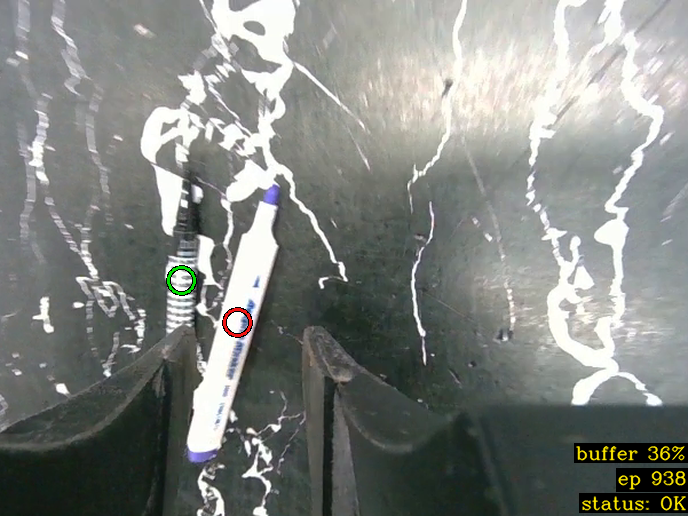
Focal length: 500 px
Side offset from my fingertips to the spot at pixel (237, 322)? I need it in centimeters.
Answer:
left: 0.5
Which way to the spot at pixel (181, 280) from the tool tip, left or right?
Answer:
left
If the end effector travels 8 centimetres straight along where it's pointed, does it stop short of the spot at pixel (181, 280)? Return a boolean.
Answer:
false
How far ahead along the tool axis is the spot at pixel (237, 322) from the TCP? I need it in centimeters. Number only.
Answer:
1.9
